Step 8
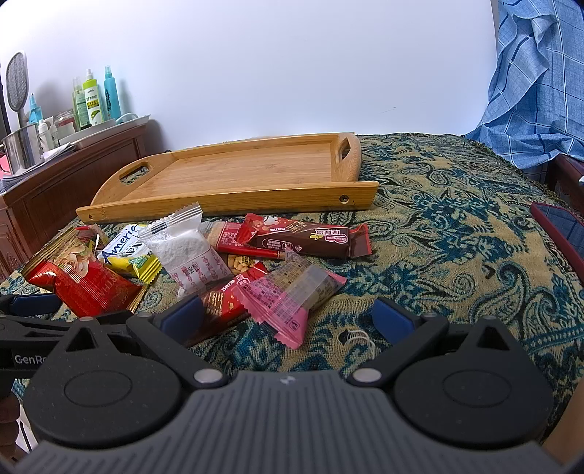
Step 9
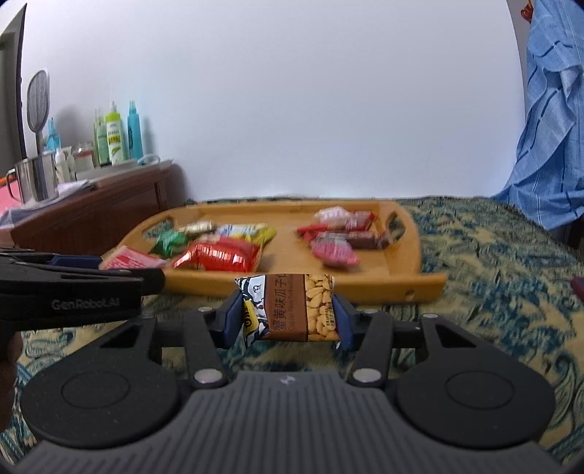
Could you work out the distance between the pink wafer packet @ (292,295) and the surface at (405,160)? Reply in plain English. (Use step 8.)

The direct distance between the pink wafer packet @ (292,295) and the surface at (405,160) works out to 30.7 cm.

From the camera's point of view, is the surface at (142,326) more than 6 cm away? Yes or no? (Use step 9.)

Yes

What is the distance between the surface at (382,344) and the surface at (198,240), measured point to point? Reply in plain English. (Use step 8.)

The distance separating the surface at (382,344) and the surface at (198,240) is roughly 12.6 cm.

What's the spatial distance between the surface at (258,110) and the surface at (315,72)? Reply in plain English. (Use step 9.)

From the surface at (258,110) to the surface at (315,72) it is 17.1 cm.

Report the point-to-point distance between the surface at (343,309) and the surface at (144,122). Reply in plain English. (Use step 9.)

A string stretched from the surface at (343,309) to the surface at (144,122) would measure 82.6 cm.

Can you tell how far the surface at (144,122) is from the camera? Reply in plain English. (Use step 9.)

From the lens, the surface at (144,122) is about 69.3 cm away.

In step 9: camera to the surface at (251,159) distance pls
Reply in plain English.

The distance from the camera to the surface at (251,159) is 68.1 cm.

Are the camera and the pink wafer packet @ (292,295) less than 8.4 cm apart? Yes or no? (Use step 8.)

No

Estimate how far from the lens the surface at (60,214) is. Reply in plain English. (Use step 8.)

As far as I can tell, the surface at (60,214) is 38.8 cm from the camera.

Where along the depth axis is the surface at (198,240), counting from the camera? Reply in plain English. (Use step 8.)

The surface at (198,240) is at a depth of 16.6 cm.

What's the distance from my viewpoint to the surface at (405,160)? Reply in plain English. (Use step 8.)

The depth at the surface at (405,160) is 36.0 cm.

